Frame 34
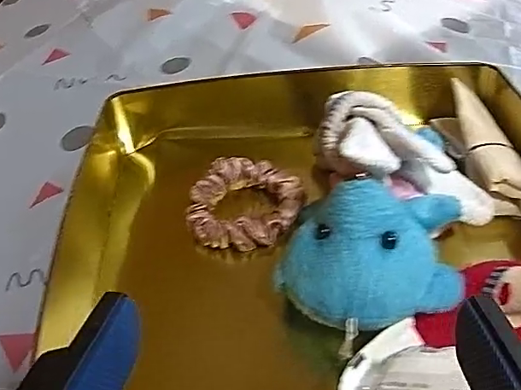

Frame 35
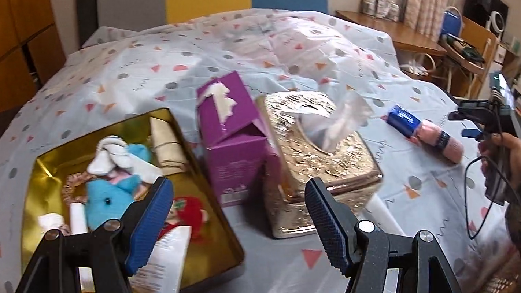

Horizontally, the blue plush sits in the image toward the left.
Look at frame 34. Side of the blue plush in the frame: right.
